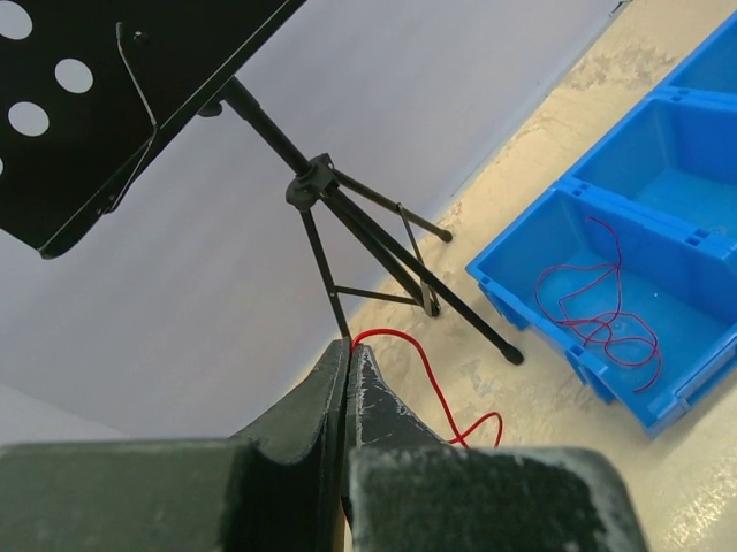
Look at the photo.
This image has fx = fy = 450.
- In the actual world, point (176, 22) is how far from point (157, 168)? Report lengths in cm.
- 28.8 cm
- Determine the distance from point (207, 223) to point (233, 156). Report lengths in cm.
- 10.1 cm
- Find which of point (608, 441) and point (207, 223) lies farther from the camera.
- Point (207, 223)
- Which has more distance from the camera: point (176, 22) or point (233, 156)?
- Point (233, 156)
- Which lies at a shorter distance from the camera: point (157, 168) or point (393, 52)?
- Point (157, 168)
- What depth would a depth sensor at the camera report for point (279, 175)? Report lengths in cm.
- 66.3 cm
